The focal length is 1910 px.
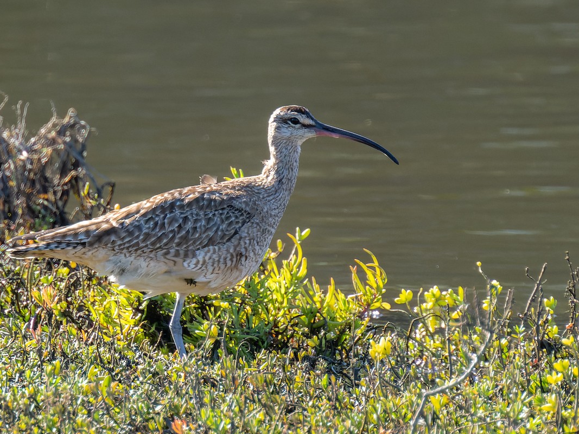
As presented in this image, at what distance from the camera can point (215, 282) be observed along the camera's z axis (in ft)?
40.4

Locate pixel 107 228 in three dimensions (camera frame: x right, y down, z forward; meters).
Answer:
(-1.17, 0.08, 12.29)

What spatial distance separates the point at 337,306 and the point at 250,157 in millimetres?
13934

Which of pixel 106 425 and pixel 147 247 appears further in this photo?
pixel 147 247

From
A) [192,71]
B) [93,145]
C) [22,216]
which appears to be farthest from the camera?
[192,71]

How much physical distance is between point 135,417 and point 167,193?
4055 mm

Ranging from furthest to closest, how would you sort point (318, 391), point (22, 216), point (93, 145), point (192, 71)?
point (192, 71)
point (93, 145)
point (22, 216)
point (318, 391)

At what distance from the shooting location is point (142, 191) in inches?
949

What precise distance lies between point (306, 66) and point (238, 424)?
28.4 m

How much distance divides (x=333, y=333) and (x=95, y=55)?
26.9 metres

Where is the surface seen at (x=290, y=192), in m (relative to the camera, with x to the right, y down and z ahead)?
(0.00, -0.18, 13.88)

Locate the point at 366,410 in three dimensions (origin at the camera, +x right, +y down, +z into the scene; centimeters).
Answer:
(37, 92, 905)

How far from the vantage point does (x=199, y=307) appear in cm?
1361

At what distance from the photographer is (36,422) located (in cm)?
852

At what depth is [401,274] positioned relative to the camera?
18.9 metres

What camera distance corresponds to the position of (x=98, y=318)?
12774mm

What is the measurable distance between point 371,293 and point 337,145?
52.4ft

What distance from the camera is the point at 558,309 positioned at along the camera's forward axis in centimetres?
1697

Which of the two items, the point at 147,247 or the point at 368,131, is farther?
the point at 368,131

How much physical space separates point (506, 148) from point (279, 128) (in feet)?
44.1

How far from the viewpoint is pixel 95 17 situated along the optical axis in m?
44.3

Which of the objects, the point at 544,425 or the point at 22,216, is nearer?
the point at 544,425

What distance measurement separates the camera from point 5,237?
1465 centimetres
